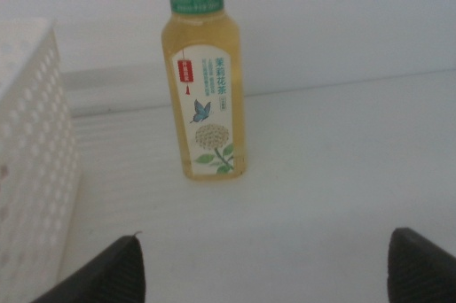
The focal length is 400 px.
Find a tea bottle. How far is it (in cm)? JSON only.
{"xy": [208, 97], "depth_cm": 31.1}
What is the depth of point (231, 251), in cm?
29.9
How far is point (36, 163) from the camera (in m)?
0.242
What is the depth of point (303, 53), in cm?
50.1
